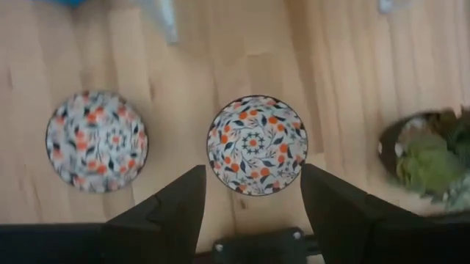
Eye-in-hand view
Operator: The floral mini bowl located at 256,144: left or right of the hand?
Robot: right
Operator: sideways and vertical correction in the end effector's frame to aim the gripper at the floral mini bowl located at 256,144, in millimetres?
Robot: 21 millimeters to the right, 74 millimeters down
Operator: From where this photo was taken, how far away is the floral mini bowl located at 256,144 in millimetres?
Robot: 328 millimeters
